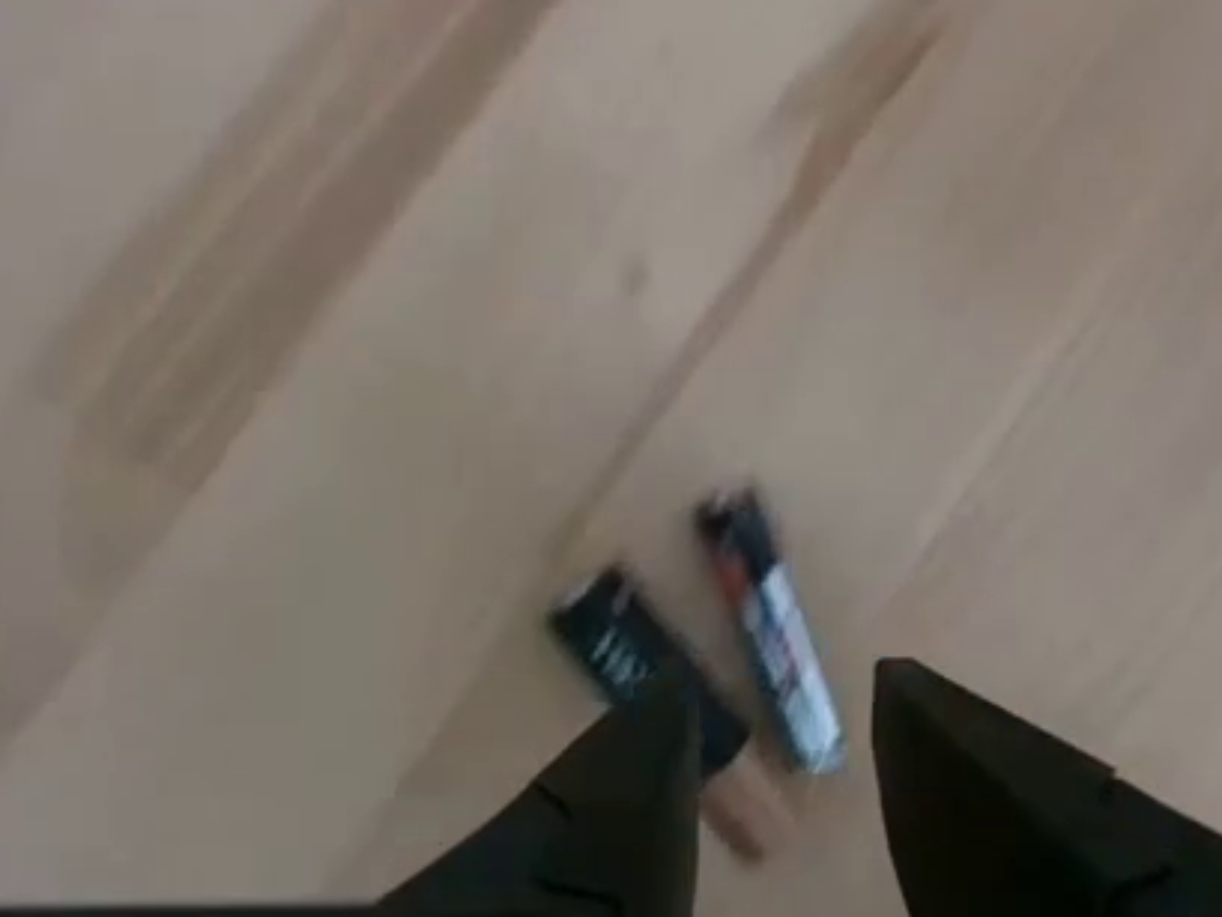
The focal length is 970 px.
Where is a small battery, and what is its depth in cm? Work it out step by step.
Pixel: (730, 521)
Edges: (720, 493), (833, 770)
Apparent size = sqrt((833 - 720)^2 + (770 - 493)^2) = 299 px
True size ≈ 4.6 cm
Distance = focal length * true size / apparent size = 970 * 4.6 / 299 = 14.9 cm
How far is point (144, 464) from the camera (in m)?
0.133
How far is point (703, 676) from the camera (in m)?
0.144
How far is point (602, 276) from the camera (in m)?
0.142
